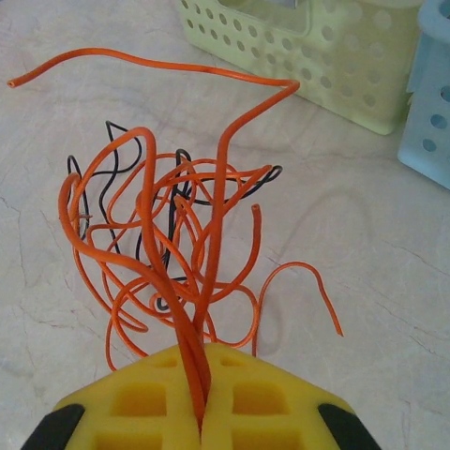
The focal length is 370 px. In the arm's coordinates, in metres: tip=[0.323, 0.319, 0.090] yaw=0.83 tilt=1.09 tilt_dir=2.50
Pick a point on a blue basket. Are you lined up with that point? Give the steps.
Blue basket: at (449, 144)
Where the gripper would land if lowered vertically: (233, 414)
Error right in the image ≈ 0.108 m
Error up in the image ≈ 0.100 m
Image right, in the arm's axes = (cos(yaw), sin(yaw)) = (cos(0.83), sin(0.83)) = (0.675, 0.738)
Image up, in the arm's axes = (-sin(yaw), cos(yaw)) = (-0.738, 0.675)
Move = error right × image right + error up × image up = 0.108 × (0.675, 0.738) + 0.100 × (-0.738, 0.675) = (-0.001, 0.147) m
Target = tip + move = (0.323, 0.319) + (-0.001, 0.147) = (0.322, 0.466) m
Length of the move = √((-0.001)² + 0.147²) = 0.147 m
Lined up (within 0.02 m)? 0.147 ≥ 0.02, so no
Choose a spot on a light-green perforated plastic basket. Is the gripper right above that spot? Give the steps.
Light-green perforated plastic basket: at (347, 49)
Where the gripper would land if lowered vertically: (233, 414)
Error right in the image ≈ 0.075 m
Error up in the image ≈ 0.158 m
Image right, in the arm's axes = (cos(yaw), sin(yaw)) = (cos(0.83), sin(0.83)) = (0.675, 0.738)
Image up, in the arm's axes = (-sin(yaw), cos(yaw)) = (-0.738, 0.675)
Move = error right × image right + error up × image up = 0.075 × (0.675, 0.738) + 0.158 × (-0.738, 0.675) = (-0.066, 0.162) m
Target = tip + move = (0.323, 0.319) + (-0.066, 0.162) = (0.257, 0.481) m
Length of the move = √((-0.066)² + 0.162²) = 0.175 m
Lined up (within 0.02 m)? 0.175 ≥ 0.02, so no
